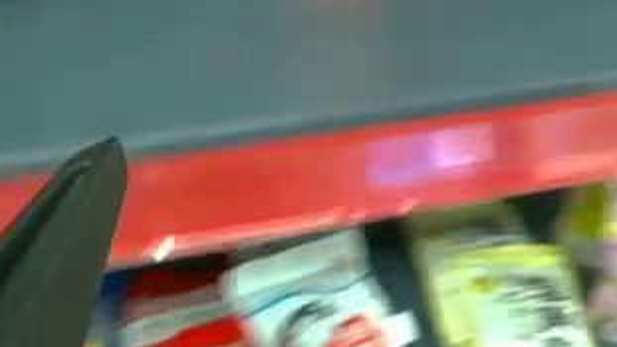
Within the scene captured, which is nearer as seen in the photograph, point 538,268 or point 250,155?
point 250,155

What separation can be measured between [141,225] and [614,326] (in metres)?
0.561

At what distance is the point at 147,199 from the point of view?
10.68 inches

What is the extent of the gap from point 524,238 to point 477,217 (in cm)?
6.0

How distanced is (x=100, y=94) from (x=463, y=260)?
1.652 ft

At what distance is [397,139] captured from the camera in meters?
0.280

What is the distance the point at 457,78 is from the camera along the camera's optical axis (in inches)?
11.75

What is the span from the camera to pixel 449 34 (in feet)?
1.075

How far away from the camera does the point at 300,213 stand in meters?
0.285

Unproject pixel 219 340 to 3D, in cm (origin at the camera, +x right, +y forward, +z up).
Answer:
(-8.5, 62.7, -16.2)

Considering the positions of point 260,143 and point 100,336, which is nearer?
point 260,143

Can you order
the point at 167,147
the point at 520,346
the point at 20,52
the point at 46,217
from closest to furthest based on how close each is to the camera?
1. the point at 46,217
2. the point at 167,147
3. the point at 20,52
4. the point at 520,346

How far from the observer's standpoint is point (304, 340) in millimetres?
624

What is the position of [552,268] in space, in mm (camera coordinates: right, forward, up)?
(270, 703, -106)

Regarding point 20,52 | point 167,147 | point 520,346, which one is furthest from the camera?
point 520,346

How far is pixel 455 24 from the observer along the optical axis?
1.096ft

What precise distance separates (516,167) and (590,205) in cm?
41.3

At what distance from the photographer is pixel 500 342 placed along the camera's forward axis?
63.8 cm

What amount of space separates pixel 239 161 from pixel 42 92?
0.105m

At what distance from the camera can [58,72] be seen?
31.8 cm

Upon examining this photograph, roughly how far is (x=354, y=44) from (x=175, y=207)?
0.397 ft

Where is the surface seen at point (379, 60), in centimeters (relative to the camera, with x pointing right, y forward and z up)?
(3.5, 31.1, 5.4)

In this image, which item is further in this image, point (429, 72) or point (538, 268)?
point (538, 268)
